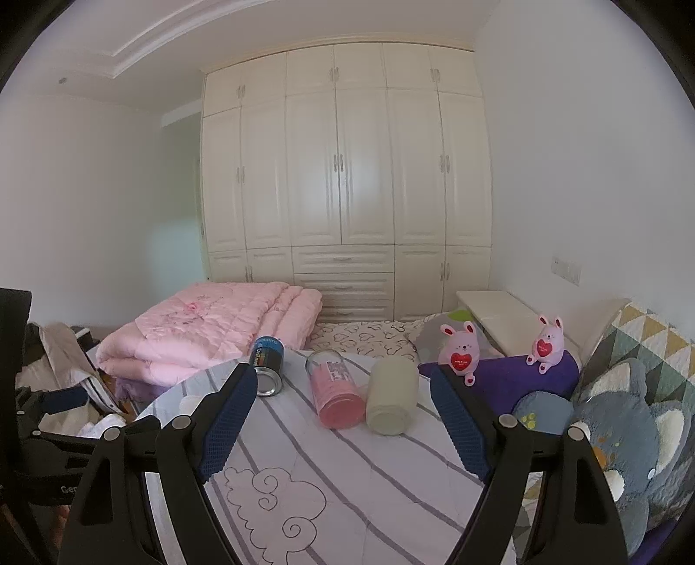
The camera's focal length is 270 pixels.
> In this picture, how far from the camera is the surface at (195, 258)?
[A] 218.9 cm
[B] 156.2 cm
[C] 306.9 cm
[C] 306.9 cm
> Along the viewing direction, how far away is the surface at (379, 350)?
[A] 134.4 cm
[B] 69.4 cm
[A] 134.4 cm
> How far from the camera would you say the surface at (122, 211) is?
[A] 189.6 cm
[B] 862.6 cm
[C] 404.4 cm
[A] 189.6 cm
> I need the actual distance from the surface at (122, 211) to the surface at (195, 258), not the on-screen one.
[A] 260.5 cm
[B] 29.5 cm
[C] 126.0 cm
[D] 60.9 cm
[C] 126.0 cm
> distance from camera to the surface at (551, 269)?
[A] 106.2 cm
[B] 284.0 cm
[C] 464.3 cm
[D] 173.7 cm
[A] 106.2 cm
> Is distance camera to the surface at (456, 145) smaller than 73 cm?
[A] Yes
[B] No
[B] No
